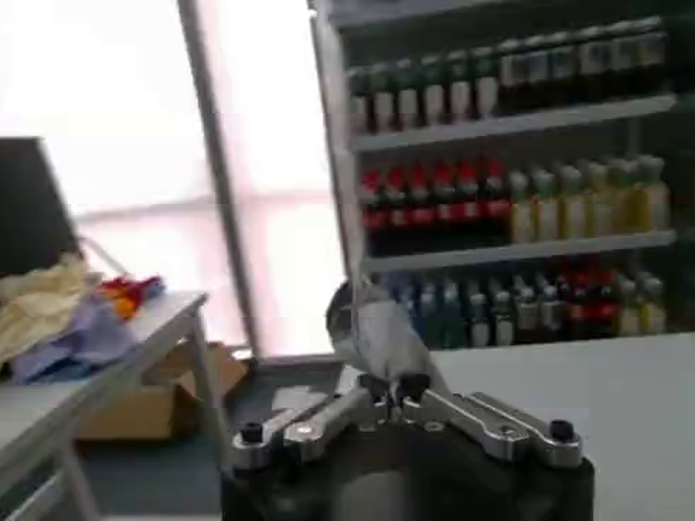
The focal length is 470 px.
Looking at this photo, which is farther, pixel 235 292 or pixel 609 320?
pixel 235 292

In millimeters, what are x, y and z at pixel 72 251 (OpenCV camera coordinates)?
(-615, -20, 1064)

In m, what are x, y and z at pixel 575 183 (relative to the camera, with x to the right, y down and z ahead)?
(0.642, -0.217, 1.291)

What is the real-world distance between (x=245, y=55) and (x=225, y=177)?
19.83 inches

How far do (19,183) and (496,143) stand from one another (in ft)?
4.427

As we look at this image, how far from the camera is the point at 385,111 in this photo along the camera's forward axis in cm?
134.9

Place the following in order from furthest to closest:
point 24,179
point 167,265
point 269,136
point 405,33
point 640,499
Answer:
point 167,265 > point 269,136 > point 405,33 > point 24,179 > point 640,499

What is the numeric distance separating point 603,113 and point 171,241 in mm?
1832

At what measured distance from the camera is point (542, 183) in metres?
1.305

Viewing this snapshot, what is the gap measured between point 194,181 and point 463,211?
129.7cm

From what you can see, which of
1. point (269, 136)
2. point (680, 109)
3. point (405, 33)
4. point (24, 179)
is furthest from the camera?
point (269, 136)

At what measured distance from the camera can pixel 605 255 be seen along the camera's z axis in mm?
1450

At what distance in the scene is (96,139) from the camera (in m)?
2.135

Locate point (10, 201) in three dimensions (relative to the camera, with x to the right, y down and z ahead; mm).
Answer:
(-658, -114, 931)

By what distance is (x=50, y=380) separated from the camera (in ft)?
2.475

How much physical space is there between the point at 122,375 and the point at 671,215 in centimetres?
140.8

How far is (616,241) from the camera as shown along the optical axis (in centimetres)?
127.3

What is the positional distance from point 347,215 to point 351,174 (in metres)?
0.162

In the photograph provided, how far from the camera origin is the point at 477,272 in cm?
156.4

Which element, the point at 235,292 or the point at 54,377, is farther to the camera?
the point at 235,292

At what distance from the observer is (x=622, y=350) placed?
58.7 cm

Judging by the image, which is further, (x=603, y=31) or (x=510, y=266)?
(x=510, y=266)

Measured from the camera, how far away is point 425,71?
132.6 cm
